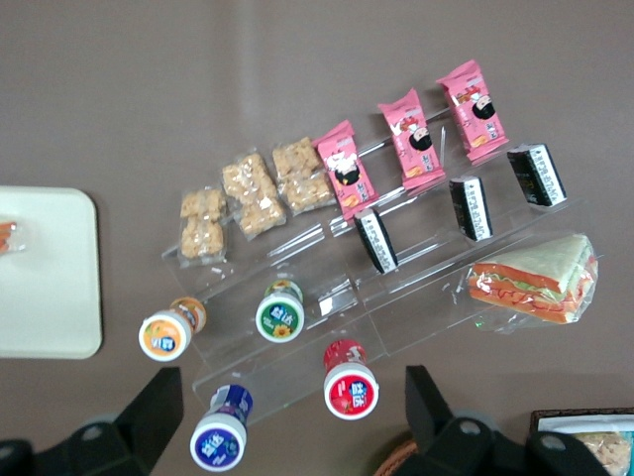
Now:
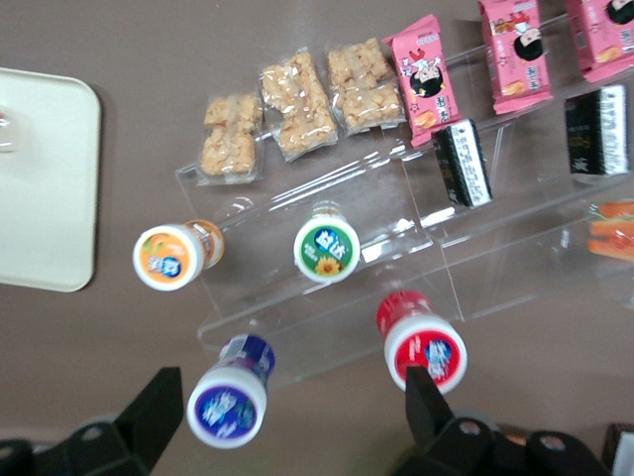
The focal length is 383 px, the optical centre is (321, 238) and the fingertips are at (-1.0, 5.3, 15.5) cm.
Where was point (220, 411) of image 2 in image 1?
[213, 446]
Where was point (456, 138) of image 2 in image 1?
[365, 226]
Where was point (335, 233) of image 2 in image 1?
[284, 307]
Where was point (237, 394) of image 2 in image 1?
[224, 433]
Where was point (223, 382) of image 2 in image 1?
[213, 426]
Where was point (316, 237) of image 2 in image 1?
[271, 311]
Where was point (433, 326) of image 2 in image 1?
[353, 372]
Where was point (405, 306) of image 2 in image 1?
[338, 355]
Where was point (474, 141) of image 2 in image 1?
[379, 227]
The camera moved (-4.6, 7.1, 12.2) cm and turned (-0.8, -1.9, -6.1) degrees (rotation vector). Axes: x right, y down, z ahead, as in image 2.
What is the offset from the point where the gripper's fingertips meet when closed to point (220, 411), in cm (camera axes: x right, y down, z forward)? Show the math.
Match in image 1: (213, 446)
Lens distortion: small, but the parallax is too slight for a reliable depth
Estimated depth ≈ 26.8 cm
Right of the camera = (x - centre x) × depth / focal length = (220 - 321) × 26.8 / 383 = -7.1 cm
Down from the camera = (y - centre y) × depth / focal length = (411 - 238) × 26.8 / 383 = 12.1 cm
From the fingertips = (right, down, depth) - fingertips = (-7.1, 12.1, 26.8) - (-1.0, 5.3, 15.5) = (-6.1, 6.8, 11.3) cm
If I closed now, would that point be between the fingertips? no
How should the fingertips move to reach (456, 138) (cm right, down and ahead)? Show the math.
Match in image 1: (365, 226)
Lens distortion: small
With the camera's turn undone = (365, 226) rotated by (0.8, 1.9, 6.1) degrees = (379, 226)
Disparity in y = 226 - 138 = 88 px
Pixels from centre = 226 - 238 = -12 px
Depth = (focal length × move down - pixels from centre × move ahead) / disparity = (383 × 7.1 - (-12) × 12.2) / 88 = (2719.3 - (-146.4)) / 88 = 2865.7 / 88 = 32.6 cm
Right of the camera = (x - centre x) × depth / focal length = (456 - 321) × 32.6 / 383 = 11.5 cm
Down from the camera = (y - centre y) × depth / focal length = (138 - 238) × 32.6 / 383 = -8.5 cm
From the fingertips = (right, down, depth) - fingertips = (11.5, -8.5, 32.6) - (-1.0, 5.3, 15.5) = (12.5, -13.8, 17.1) cm
If I closed now, would that point be between the fingertips? no
